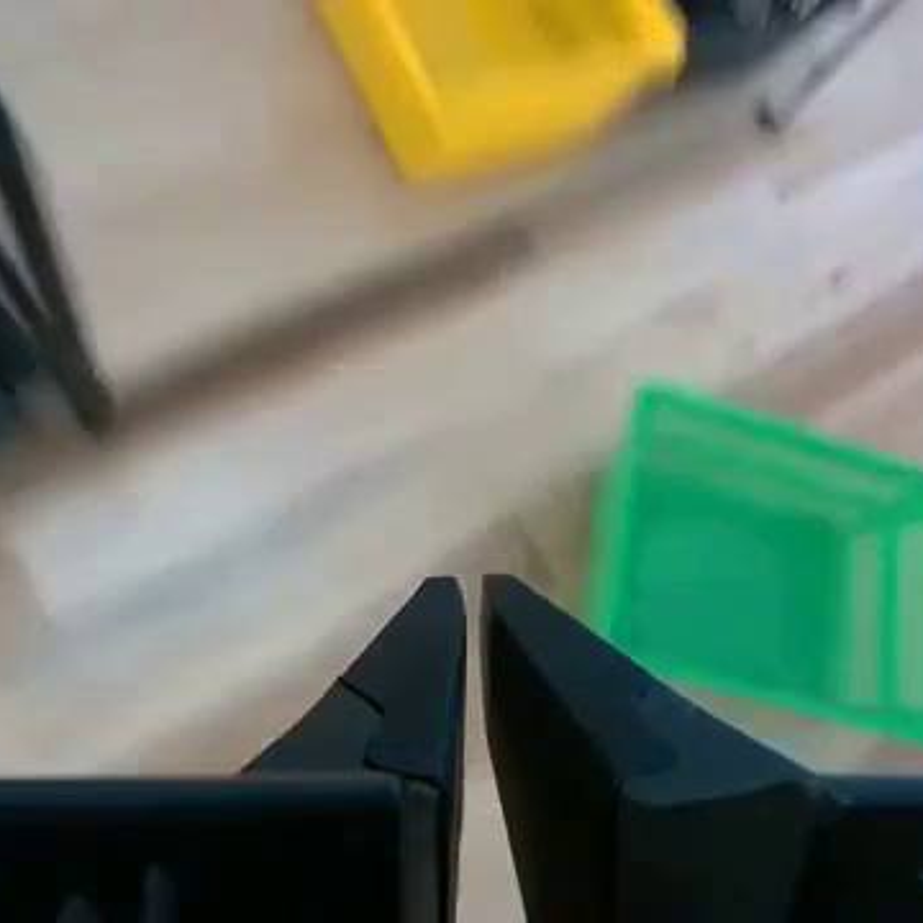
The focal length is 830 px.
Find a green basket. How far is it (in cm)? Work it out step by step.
Location: (780, 565)
Endpoints: (762, 697), (827, 439)
Span in pixels = √((827 - 762)² + (697 - 439)²) = 266 px
True span ≈ 11.6 cm
Depth = focal length × true span / span in pixels = 830 × 11.6 / 266 = 36.2 cm
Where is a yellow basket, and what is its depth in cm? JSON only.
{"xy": [529, 98], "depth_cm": 30.0}
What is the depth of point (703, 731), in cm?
6.5
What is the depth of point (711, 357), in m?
0.412
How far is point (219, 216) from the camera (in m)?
0.340
